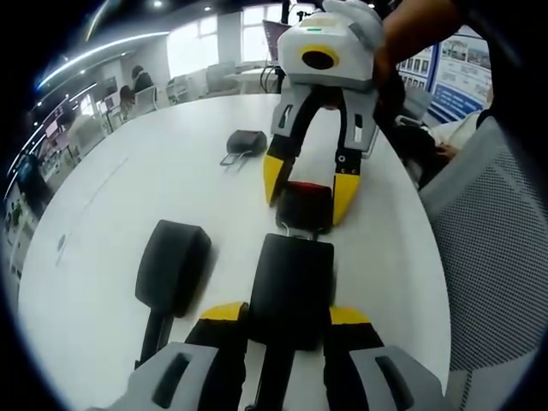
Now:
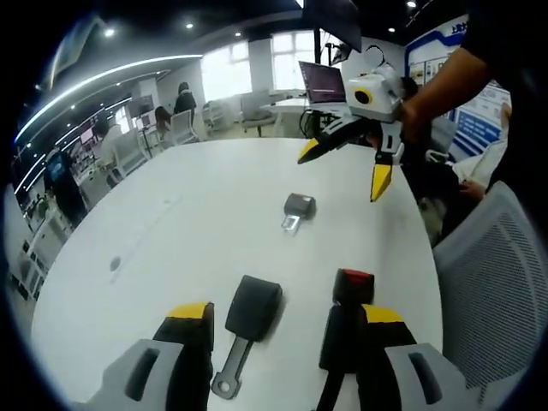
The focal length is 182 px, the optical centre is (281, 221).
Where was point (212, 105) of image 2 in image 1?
[177, 81]
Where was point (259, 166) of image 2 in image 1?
[210, 118]
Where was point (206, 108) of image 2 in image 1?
[171, 84]
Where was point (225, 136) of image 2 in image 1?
hidden
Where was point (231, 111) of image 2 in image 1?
[196, 85]
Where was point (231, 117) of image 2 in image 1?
[196, 91]
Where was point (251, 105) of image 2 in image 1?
[216, 76]
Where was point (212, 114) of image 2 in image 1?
[177, 89]
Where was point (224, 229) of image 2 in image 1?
[160, 178]
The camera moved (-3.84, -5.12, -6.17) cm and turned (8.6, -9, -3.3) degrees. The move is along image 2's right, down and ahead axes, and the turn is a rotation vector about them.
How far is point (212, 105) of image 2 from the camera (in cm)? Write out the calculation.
Same point in image 1: (177, 81)
Lens distortion: too large to triangulate
Depth by eye ≈ 365.6 cm
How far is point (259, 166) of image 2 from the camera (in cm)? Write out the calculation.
Same point in image 1: (210, 118)
Lens distortion: too large to triangulate
Depth by eye ≈ 50.7 cm
